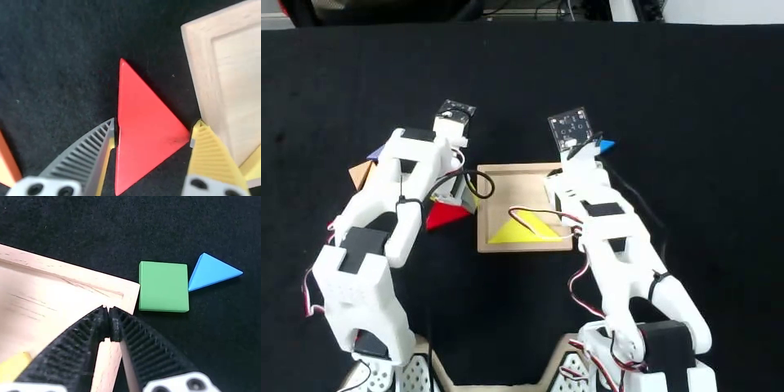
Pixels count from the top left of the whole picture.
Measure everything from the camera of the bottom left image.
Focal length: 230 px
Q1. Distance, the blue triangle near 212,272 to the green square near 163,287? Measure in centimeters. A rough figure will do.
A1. 4cm.

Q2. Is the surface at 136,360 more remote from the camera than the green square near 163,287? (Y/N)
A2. N.

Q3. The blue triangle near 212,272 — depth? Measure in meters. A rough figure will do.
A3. 0.17m.

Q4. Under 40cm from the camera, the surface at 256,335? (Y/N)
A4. Y.

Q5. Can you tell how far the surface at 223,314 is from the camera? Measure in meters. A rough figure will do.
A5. 0.18m.

